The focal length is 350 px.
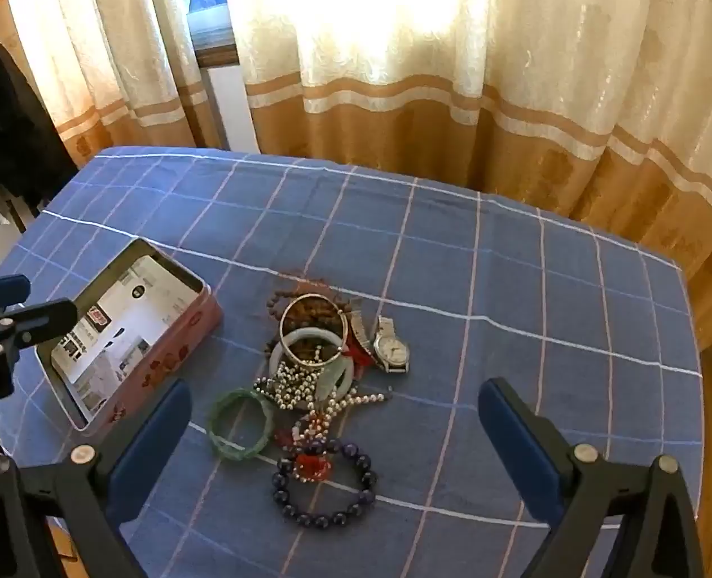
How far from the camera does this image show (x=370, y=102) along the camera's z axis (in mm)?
666

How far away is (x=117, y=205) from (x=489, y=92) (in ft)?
2.491

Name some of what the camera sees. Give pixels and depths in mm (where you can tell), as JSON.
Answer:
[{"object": "dark bead bracelet", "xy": [324, 484]}, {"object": "open pink tin", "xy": [133, 343], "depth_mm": 322}, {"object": "wristwatch", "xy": [390, 348], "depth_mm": 308}, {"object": "white bangle", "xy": [311, 337]}, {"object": "green bangle", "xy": [241, 423]}]

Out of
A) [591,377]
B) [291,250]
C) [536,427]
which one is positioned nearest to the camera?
[536,427]

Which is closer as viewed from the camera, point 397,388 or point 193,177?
point 397,388

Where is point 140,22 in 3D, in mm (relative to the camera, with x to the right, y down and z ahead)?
(-501, -639, 514)

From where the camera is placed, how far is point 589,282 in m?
0.353

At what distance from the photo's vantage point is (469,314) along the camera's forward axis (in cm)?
33.5

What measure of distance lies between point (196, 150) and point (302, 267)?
34.6 centimetres

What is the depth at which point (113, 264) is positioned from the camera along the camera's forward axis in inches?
13.35

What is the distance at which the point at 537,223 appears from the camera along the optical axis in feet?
1.334

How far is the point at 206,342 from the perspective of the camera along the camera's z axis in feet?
1.070

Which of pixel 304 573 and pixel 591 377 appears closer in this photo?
pixel 304 573

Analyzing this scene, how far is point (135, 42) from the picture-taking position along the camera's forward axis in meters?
0.554

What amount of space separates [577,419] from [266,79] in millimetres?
859

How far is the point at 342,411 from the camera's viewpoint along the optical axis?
0.285m

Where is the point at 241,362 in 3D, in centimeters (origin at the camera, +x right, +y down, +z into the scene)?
(-10.9, 7.1, 31.3)

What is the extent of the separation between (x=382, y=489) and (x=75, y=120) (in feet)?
4.464
